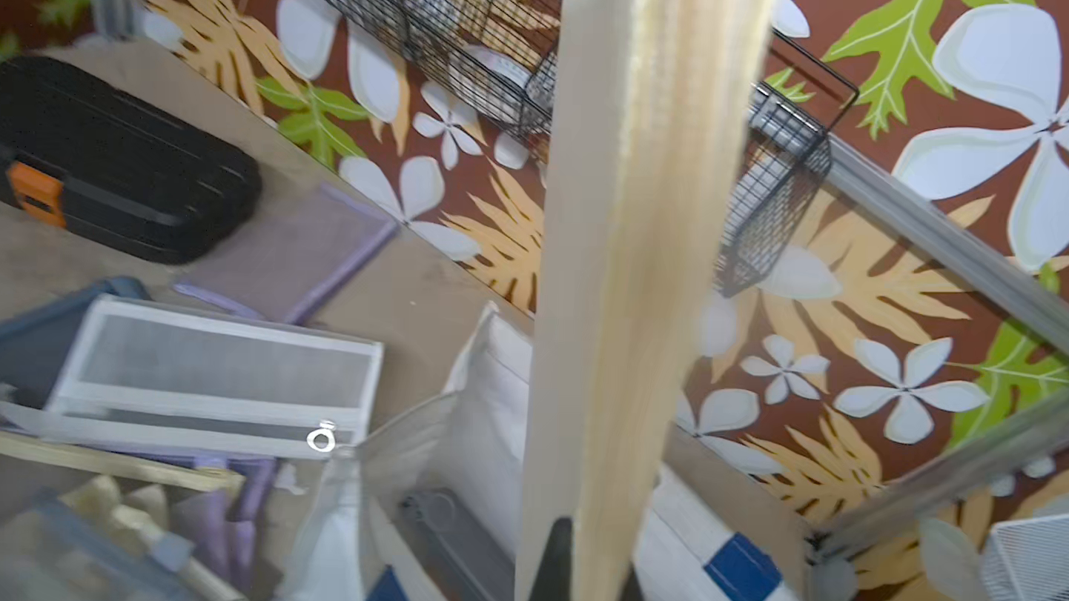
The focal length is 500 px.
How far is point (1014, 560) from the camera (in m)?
0.36
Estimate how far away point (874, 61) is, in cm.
43.4
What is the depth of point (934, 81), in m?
0.43
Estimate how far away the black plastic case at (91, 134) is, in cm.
48.7
